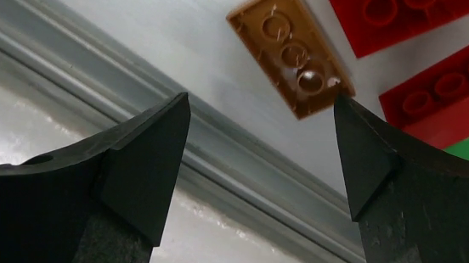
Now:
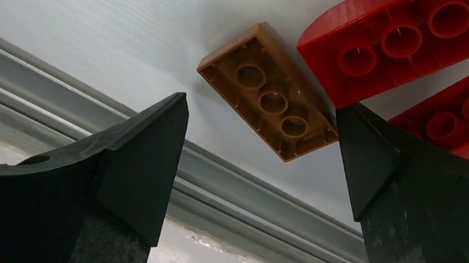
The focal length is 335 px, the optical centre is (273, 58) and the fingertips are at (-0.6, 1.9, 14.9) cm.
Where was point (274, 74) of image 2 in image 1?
[298, 26]
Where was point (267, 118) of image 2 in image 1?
[286, 72]
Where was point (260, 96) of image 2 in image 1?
[282, 48]
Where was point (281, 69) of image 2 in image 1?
[305, 20]
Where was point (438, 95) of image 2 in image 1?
[448, 59]
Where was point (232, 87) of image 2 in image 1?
[255, 41]
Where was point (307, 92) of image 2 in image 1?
[327, 45]
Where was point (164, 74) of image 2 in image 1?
[191, 24]
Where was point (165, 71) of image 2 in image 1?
[193, 21]
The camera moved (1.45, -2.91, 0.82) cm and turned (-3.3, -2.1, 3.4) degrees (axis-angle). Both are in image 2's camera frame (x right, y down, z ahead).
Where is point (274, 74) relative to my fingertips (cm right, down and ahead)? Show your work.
Match in image 1: (298, 26)
Lens distortion: small
With the camera's turn undone = (298, 26) rotated by (3.3, 2.1, -3.4) degrees = (308, 4)
Shift in y = 4 - 74 = -70 px
Pixels from centre = 4 - 58 = -54 px
Depth = (focal length * move down - pixels from centre * move ahead) / shift = (335 * (-2.91) - (-54) * 0.82) / (-70) = (-974.85 - (-44.28)) / (-70) = -930.57 / (-70) = 13.3 cm
Right of the camera = (x - centre x) * depth / focal length = (274 - 273) * 13.3 / 335 = 0.0 cm
Down from the camera = (y - centre y) * depth / focal length = (74 - 58) * 13.3 / 335 = 0.6 cm
From the fingertips = (right, down, depth) - fingertips = (0.0, 0.6, 13.3) - (-0.6, 1.9, 14.9) = (0.6, -1.3, -1.6) cm
Would the fingertips close on that exact spot? no
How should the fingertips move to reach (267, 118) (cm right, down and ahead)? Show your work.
Match in image 1: (286, 72)
Lens distortion: small
With the camera's turn undone = (286, 72) rotated by (3.3, 2.1, -3.4) degrees = (299, 52)
Shift in y = 52 - 118 = -66 px
Pixels from centre = 52 - 58 = -6 px
Depth = (focal length * move down - pixels from centre * move ahead) / shift = (335 * (-2.91) - (-6) * 0.82) / (-66) = (-974.85 - (-4.92)) / (-66) = -969.93 / (-66) = 14.7 cm
Right of the camera = (x - centre x) * depth / focal length = (267 - 273) * 14.7 / 335 = -0.3 cm
Down from the camera = (y - centre y) * depth / focal length = (118 - 58) * 14.7 / 335 = 2.6 cm
From the fingertips = (right, down, depth) - fingertips = (-0.3, 2.6, 14.7) - (-0.6, 1.9, 14.9) = (0.3, 0.7, -0.2) cm
Would the fingertips close on that exact spot? yes
